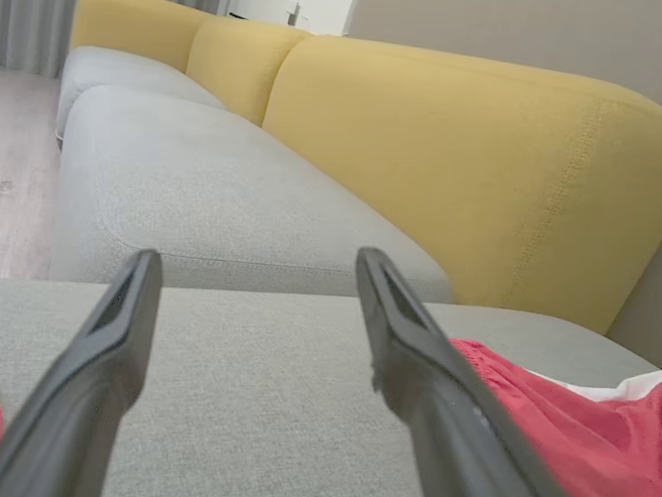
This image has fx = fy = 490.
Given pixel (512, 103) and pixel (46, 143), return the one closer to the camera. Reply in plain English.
Pixel (512, 103) is closer to the camera.
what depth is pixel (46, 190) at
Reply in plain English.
About 134.7cm.
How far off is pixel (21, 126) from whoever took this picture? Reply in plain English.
Roughly 181.8cm.
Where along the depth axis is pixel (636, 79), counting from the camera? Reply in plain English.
Roughly 98.0cm from the viewpoint.
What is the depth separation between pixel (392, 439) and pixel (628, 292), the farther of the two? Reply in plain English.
My estimate is 60.9cm.
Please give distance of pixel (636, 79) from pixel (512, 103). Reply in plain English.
Close to 32.5cm.
